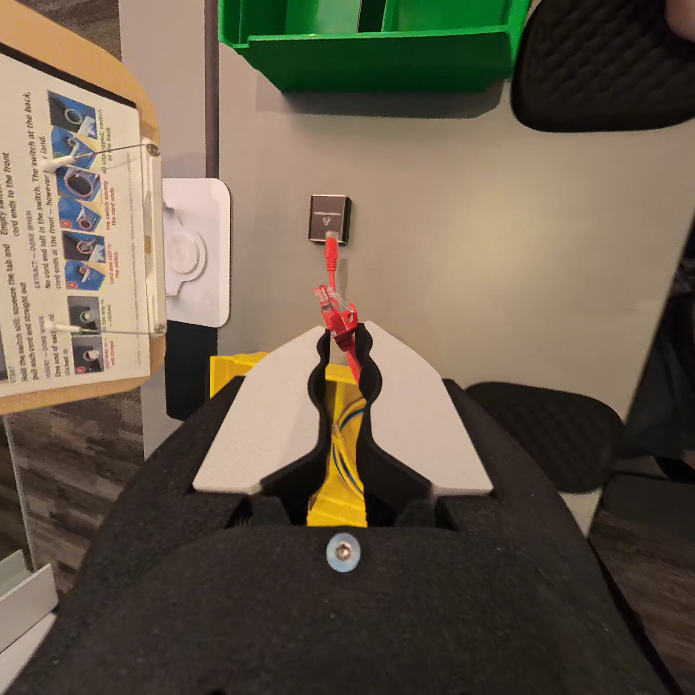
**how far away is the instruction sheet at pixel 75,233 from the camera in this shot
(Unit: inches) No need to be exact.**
~11 inches

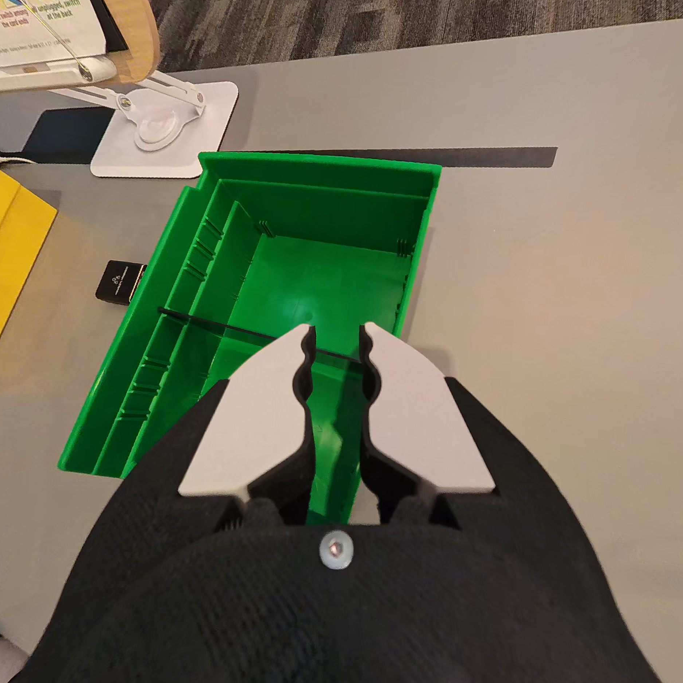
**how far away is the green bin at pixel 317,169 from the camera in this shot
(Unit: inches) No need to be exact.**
~9 inches

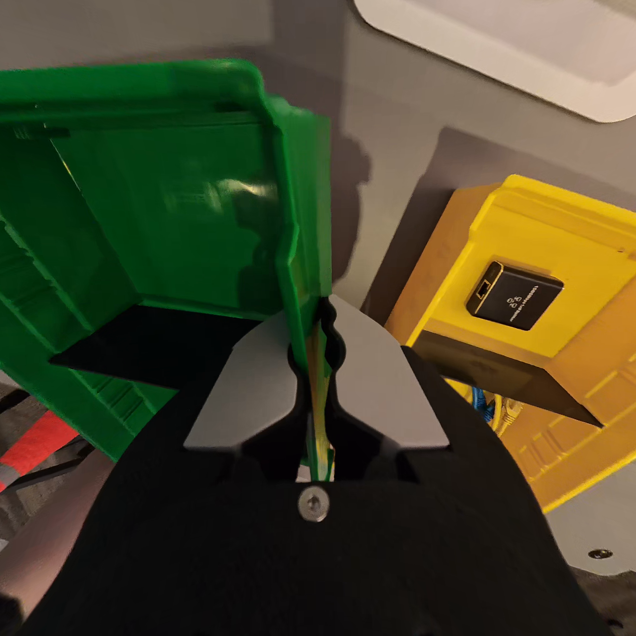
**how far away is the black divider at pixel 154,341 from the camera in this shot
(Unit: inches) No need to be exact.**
~8 inches

